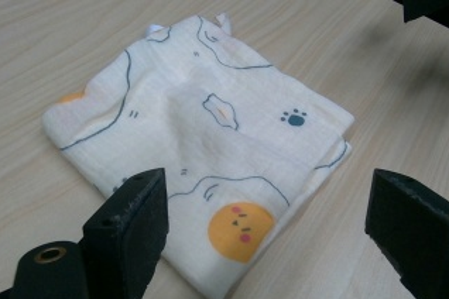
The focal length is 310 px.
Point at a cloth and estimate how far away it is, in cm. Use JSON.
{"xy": [204, 141], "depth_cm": 18.3}
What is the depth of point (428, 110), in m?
0.256
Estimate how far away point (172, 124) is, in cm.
18.8
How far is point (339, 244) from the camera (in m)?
0.178
